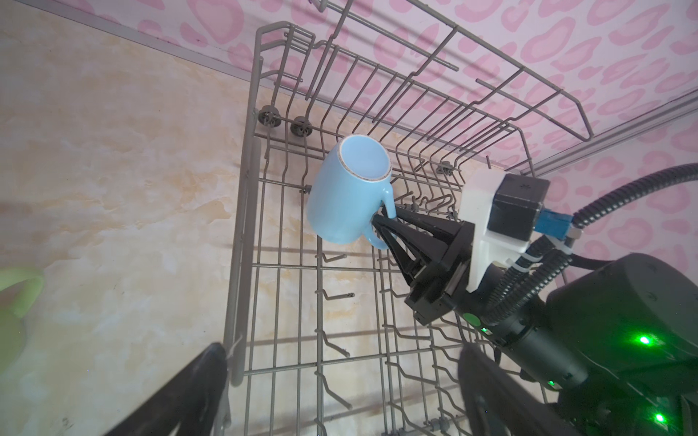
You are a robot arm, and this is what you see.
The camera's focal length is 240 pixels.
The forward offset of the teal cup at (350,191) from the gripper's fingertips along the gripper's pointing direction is 0.161 m.
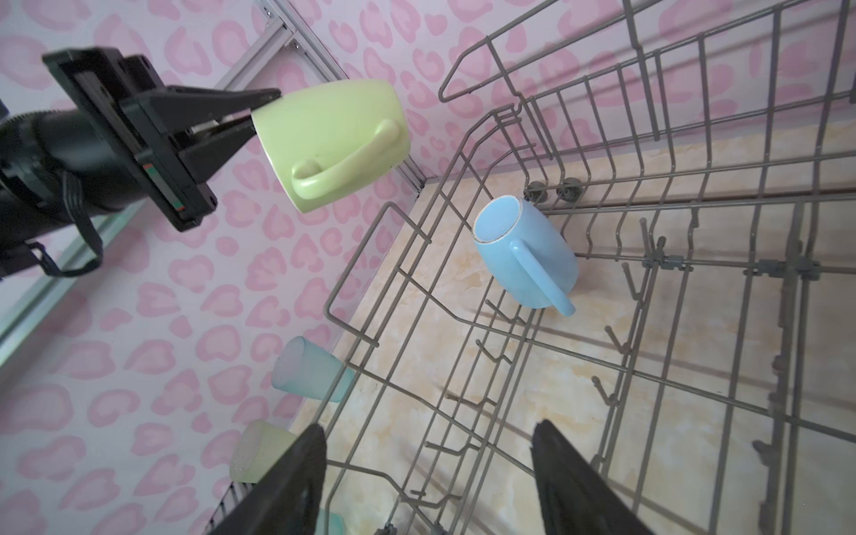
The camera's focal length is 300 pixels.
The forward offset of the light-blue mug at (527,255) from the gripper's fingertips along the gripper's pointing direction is 0.185 m.
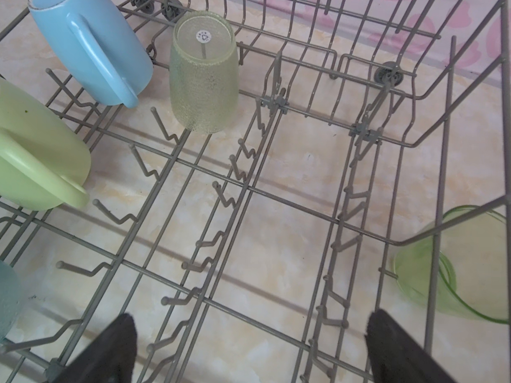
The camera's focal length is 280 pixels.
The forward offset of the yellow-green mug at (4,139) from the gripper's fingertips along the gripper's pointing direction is 0.131 m.
